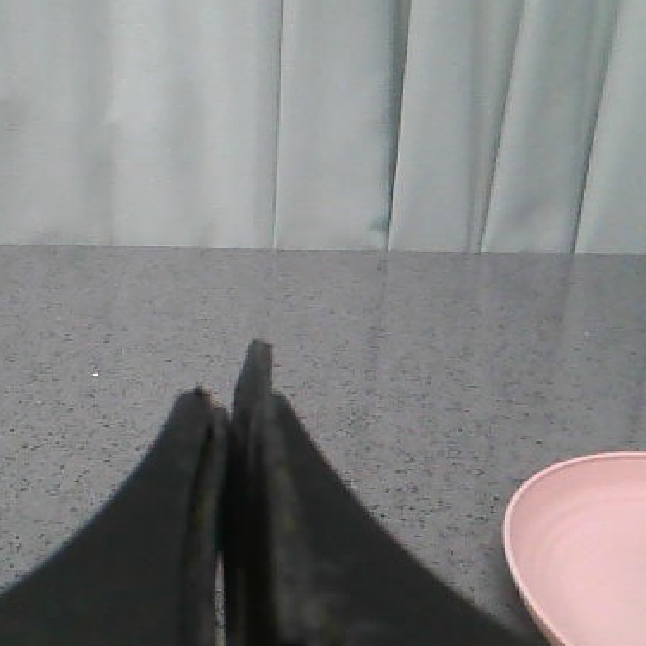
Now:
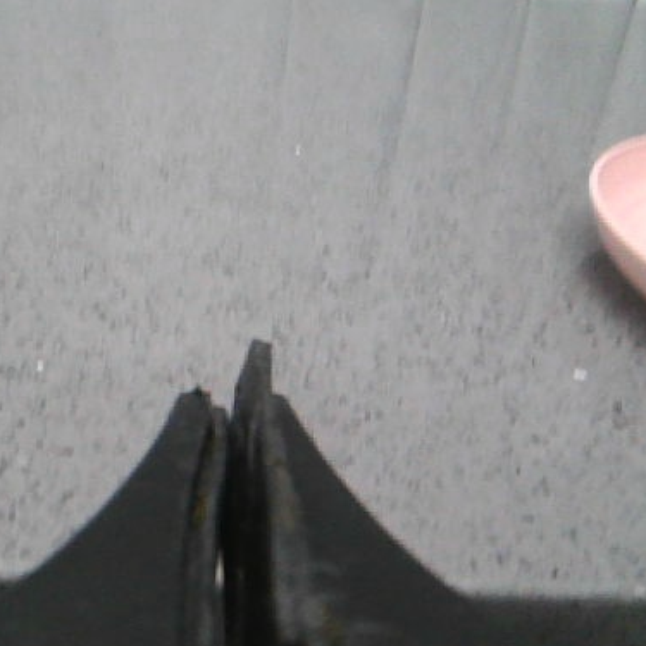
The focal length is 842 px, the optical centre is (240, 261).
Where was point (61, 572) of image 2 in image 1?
on the gripper
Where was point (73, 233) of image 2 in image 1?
hidden
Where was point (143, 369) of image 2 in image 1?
out of view
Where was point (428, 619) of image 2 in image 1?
on the gripper
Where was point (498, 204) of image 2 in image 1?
[439, 532]
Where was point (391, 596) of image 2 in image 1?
on the gripper
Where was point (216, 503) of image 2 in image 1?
on the gripper
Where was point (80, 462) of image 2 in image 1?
out of view
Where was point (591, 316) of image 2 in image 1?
out of view
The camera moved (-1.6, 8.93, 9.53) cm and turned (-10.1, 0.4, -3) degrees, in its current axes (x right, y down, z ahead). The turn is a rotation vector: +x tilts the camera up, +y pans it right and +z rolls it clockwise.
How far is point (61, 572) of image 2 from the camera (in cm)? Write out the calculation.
Same point in image 1: it moves with the camera, so can't triangulate
Estimated depth ≈ 7.1 cm
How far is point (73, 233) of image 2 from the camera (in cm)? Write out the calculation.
Same point in image 1: hidden, so can't triangulate
Estimated depth ≈ 31.1 cm
